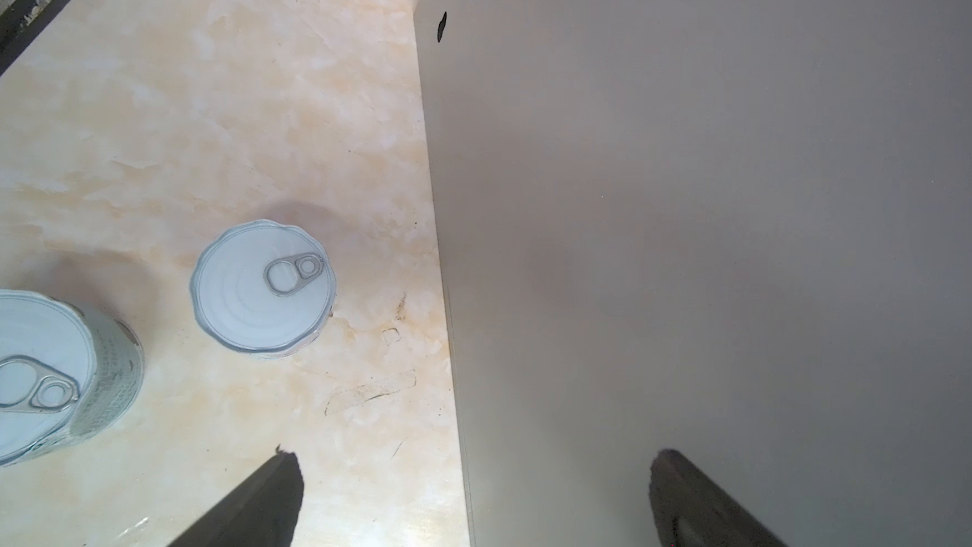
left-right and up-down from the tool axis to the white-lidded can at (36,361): 199 millimetres to the left; 27 millimetres down
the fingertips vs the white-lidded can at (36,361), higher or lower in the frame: lower
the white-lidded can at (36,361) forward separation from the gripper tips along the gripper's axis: 75 millimetres
